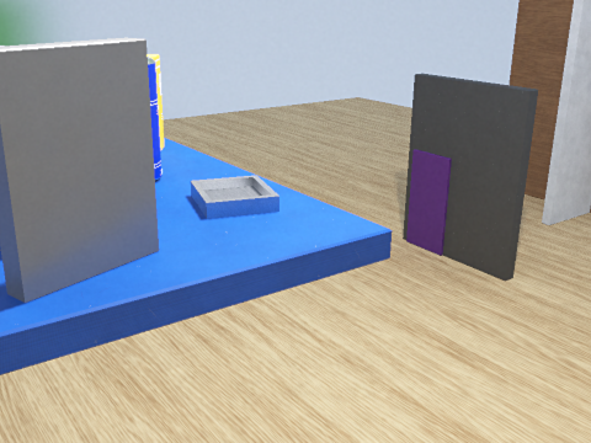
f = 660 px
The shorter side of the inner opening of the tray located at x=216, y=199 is 6.0cm.
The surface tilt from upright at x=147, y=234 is 0°.
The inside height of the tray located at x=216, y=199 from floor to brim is 1.0cm.
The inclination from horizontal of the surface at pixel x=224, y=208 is 89°.
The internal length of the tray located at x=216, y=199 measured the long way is 6.6cm.
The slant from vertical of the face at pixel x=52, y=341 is 0°.
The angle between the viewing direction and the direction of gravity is 70°.
